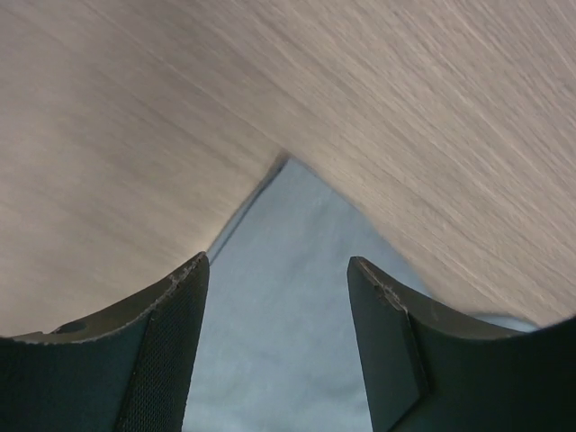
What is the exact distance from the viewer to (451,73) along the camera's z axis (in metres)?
0.239

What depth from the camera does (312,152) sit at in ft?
0.750

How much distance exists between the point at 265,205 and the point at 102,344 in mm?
173

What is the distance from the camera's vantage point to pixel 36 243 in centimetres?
20.1

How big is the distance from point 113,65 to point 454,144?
0.225m

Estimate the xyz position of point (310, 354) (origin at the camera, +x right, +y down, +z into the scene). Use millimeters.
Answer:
(17, 104, 270)

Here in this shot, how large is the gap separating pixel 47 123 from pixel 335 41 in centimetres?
17.0

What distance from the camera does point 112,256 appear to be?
0.702ft

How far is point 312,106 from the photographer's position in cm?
22.1

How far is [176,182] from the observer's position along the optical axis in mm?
212

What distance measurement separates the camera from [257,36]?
202 millimetres

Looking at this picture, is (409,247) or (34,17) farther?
(409,247)

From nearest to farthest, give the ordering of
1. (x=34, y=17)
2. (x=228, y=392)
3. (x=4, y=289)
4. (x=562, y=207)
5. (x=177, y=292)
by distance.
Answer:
1. (x=177, y=292)
2. (x=34, y=17)
3. (x=4, y=289)
4. (x=228, y=392)
5. (x=562, y=207)

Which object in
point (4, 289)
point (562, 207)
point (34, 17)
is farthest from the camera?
point (562, 207)

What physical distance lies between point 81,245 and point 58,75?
0.094 meters

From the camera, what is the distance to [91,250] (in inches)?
8.26

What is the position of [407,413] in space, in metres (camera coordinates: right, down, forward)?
(0.028, 0.046, 0.082)

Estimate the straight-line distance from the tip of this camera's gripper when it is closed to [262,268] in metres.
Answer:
0.094

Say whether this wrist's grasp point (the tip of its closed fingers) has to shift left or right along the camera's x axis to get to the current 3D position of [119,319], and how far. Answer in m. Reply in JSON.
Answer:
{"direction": "left", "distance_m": 0.036}

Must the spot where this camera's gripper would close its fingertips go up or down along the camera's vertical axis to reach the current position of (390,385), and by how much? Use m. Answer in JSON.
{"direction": "down", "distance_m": 0.027}

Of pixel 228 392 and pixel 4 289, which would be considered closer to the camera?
pixel 4 289

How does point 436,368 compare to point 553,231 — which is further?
point 553,231

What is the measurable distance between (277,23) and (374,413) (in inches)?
7.88

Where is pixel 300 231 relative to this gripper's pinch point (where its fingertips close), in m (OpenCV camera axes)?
(0.011, -0.009, 0.092)

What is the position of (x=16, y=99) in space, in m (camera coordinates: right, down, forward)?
(-0.141, -0.061, 0.181)

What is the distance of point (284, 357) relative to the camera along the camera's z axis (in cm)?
26.5

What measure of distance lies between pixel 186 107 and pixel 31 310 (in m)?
0.154
